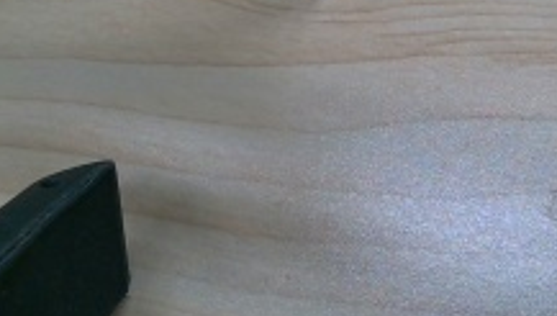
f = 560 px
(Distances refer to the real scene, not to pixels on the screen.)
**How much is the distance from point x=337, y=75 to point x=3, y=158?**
My estimate is 3.6 in.

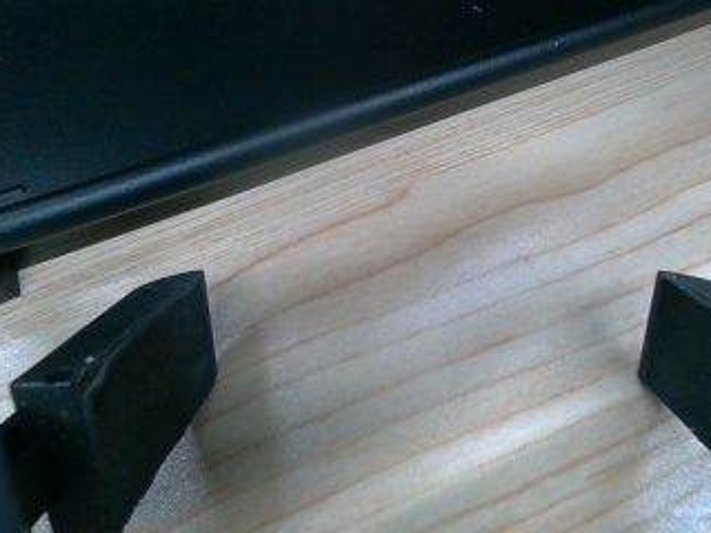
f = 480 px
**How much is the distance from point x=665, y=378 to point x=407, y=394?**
My estimate is 2.5 in.

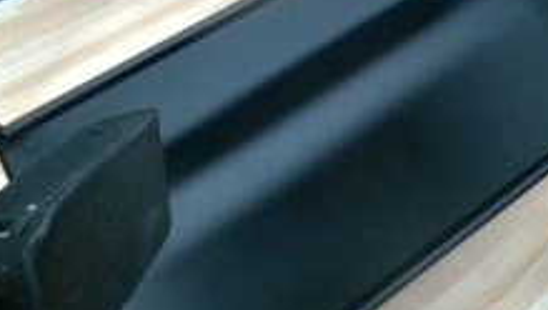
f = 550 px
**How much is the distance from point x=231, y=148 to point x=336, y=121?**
My estimate is 2.3 in.

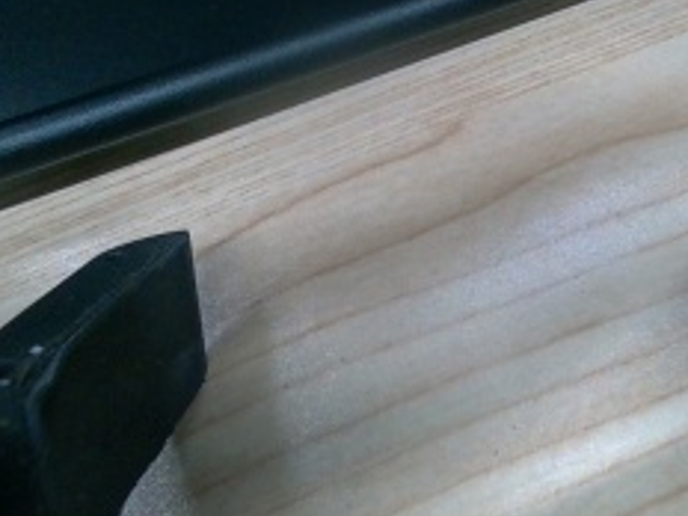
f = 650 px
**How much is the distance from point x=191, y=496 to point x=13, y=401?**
My estimate is 2.7 in.

